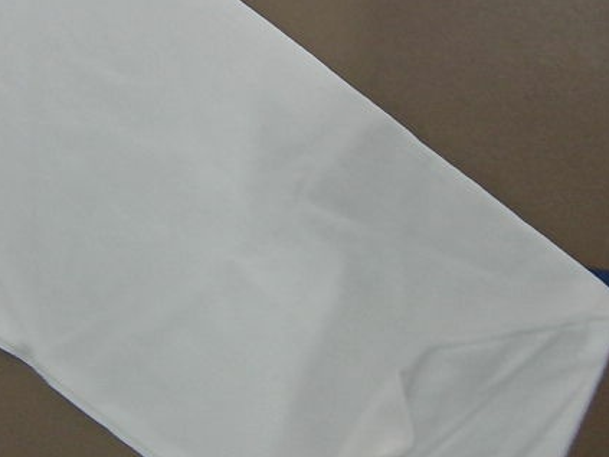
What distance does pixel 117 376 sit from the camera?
0.296m

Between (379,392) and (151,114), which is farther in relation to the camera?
(151,114)

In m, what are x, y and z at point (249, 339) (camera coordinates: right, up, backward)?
(-0.023, -0.047, -0.285)

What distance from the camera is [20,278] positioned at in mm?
313

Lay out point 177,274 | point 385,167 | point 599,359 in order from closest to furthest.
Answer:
point 599,359
point 385,167
point 177,274

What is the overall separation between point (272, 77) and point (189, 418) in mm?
151

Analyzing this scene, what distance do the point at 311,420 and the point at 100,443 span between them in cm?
10.1

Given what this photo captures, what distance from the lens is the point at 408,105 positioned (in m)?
0.275

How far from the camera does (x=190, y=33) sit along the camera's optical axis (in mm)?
300

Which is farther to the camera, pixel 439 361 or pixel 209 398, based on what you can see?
pixel 209 398

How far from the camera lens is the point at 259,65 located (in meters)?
0.289

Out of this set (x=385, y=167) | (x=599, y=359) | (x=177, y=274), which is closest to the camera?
(x=599, y=359)

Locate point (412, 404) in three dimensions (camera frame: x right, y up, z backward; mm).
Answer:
(40, -65, -255)

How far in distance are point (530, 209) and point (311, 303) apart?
9.4 cm

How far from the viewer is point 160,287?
294mm

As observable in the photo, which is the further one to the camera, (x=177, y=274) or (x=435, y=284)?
(x=177, y=274)

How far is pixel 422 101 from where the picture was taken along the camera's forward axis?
0.897ft

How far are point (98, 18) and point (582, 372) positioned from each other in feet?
0.848

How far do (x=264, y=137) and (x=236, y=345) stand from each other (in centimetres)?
8.9

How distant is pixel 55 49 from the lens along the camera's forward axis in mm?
316

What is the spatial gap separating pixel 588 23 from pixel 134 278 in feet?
0.708

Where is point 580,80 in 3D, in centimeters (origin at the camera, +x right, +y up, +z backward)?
(10.7, 5.7, -25.9)

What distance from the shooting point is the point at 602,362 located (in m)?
0.246
